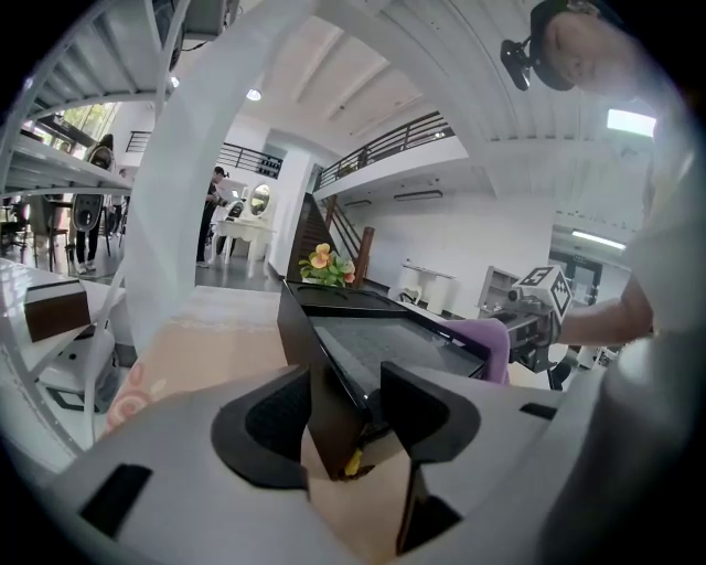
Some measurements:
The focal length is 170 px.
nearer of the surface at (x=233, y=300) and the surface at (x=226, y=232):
the surface at (x=233, y=300)
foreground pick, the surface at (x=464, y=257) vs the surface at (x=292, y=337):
the surface at (x=292, y=337)
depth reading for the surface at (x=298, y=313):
0.165 m
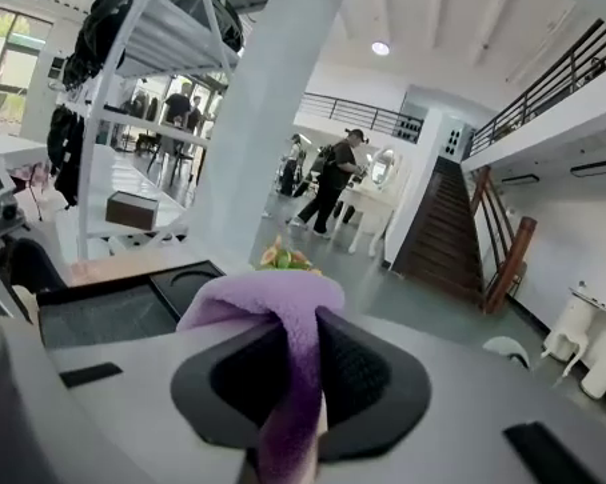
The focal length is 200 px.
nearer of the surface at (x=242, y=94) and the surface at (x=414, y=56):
the surface at (x=242, y=94)
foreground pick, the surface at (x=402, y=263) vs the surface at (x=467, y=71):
the surface at (x=402, y=263)
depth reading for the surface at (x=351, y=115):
5.049 m
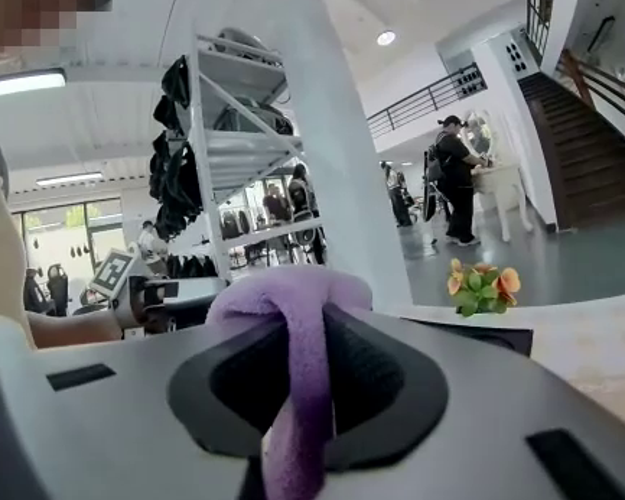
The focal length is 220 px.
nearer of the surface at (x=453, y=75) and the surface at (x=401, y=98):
the surface at (x=453, y=75)
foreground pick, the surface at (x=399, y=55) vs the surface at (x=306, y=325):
the surface at (x=306, y=325)
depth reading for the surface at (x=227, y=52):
0.721 m
